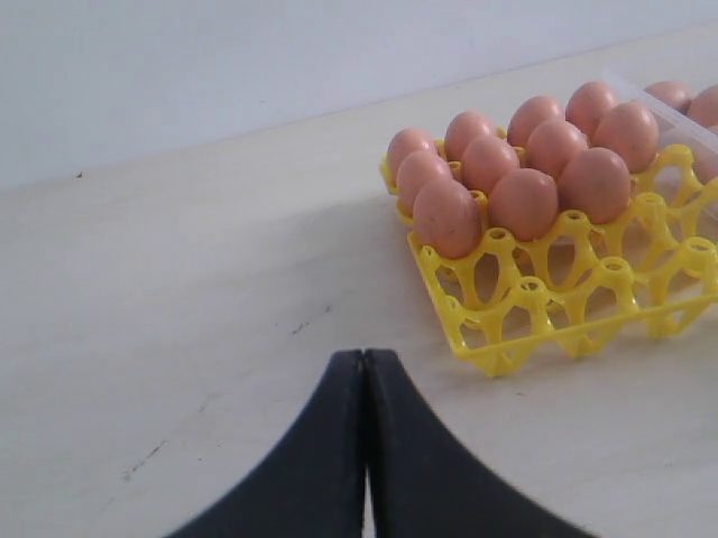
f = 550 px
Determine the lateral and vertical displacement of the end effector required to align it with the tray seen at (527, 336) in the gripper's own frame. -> Right by 8.9 centimeters; down by 7.8 centimeters
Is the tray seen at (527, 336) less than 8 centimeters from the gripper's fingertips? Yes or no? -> No
